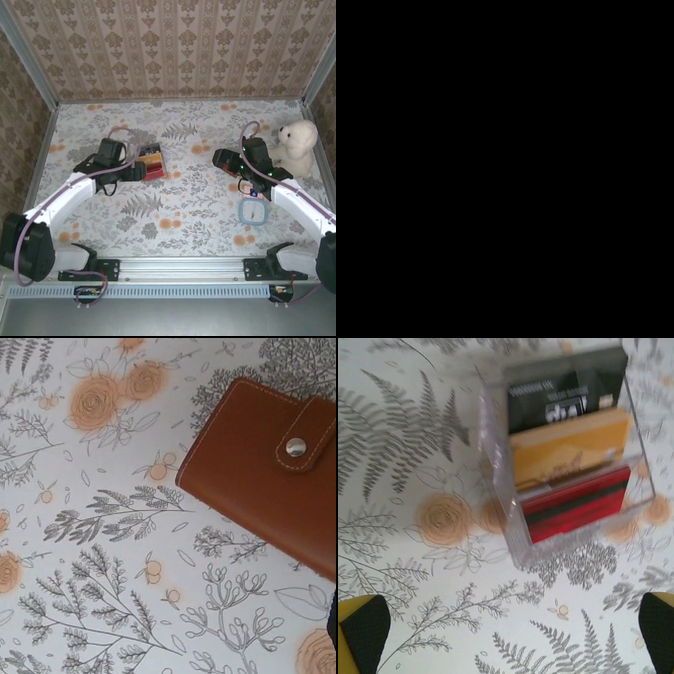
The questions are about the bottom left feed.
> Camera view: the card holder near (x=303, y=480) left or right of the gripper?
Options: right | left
right
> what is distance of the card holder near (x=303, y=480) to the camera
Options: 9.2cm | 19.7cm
19.7cm
